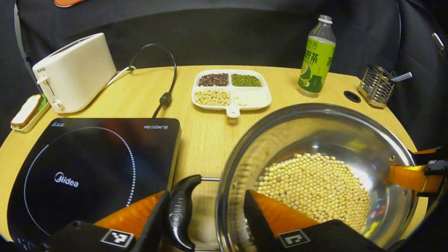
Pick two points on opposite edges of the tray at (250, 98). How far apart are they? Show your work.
Real size: about 15.4 cm
Opposite edges: (191, 93), (270, 93)
Apparent size = 270 - 191 = 79 px
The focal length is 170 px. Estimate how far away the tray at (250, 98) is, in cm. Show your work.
Distance from the camera = focal length * real size / apparent size = 170 * 15.4 / 79 = 33.1 cm
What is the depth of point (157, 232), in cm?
8.9
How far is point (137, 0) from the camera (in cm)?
35.4
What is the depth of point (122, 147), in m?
0.188
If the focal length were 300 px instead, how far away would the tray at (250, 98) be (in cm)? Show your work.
Distance from the camera = focal length * real size / apparent size = 300 * 15.4 / 79 = 58.5 cm
